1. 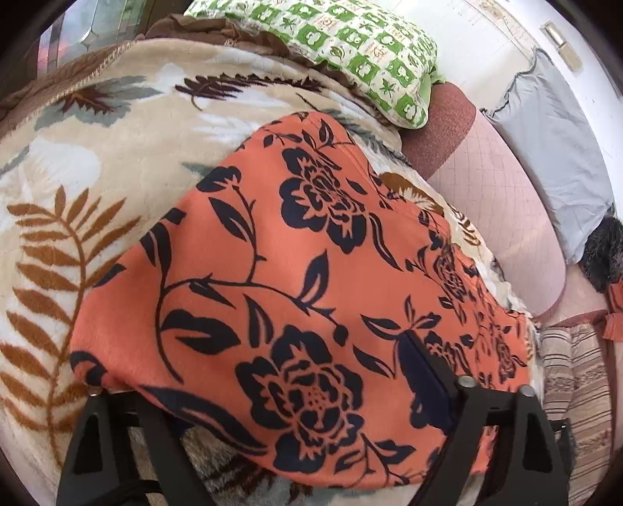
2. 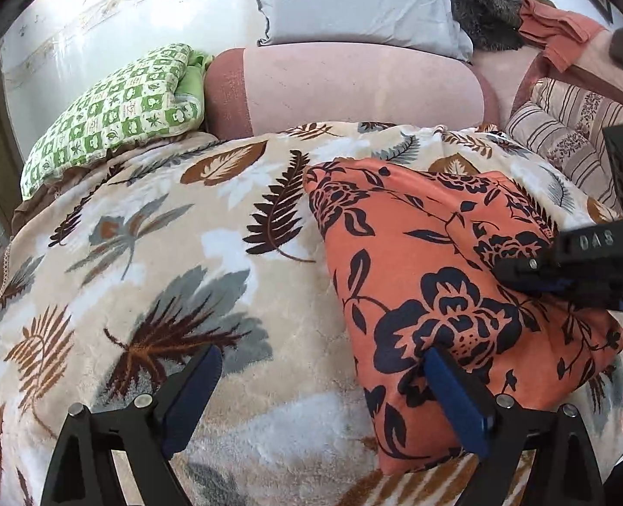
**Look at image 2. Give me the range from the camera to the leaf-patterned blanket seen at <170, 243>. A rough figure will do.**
Looking through the camera, the leaf-patterned blanket seen at <170, 243> is about 0.26m away.

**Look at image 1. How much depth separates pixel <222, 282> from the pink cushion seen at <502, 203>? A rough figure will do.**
The depth offset of the pink cushion seen at <502, 203> relative to pixel <222, 282> is 0.29m.

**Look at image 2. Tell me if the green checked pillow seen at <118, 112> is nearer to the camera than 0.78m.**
Yes

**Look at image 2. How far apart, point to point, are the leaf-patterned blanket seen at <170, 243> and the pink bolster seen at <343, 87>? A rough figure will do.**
Measured in 3D, the distance from the leaf-patterned blanket seen at <170, 243> to the pink bolster seen at <343, 87> is 0.49m.

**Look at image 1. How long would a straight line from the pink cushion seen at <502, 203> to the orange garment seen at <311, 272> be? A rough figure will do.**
A string stretched from the pink cushion seen at <502, 203> to the orange garment seen at <311, 272> would measure 0.53m.

